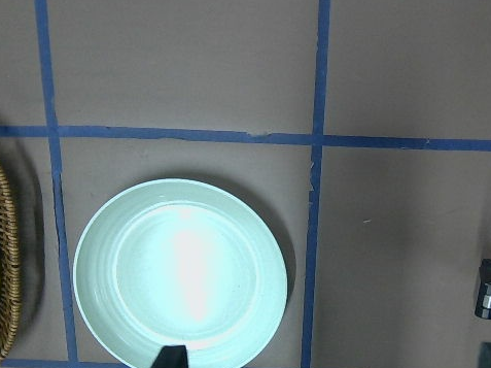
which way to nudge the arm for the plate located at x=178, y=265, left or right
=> Left.
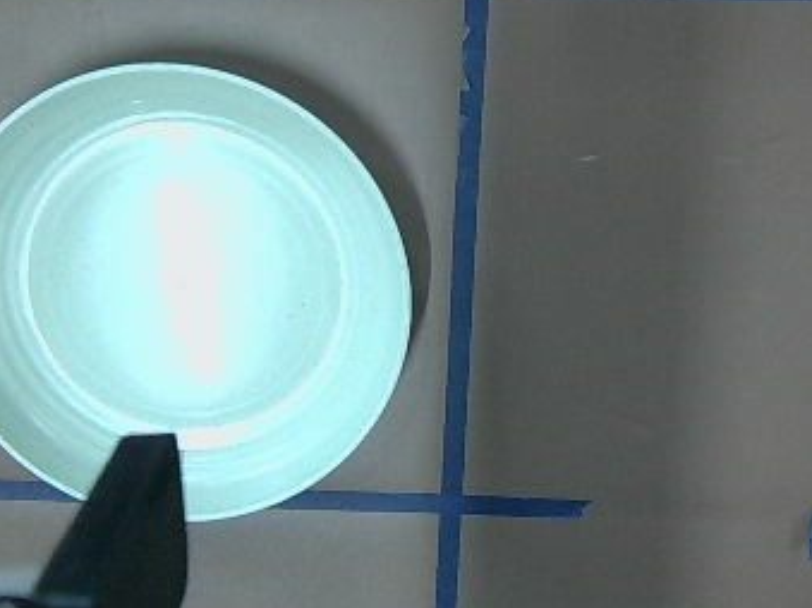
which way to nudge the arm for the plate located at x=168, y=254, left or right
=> Left.
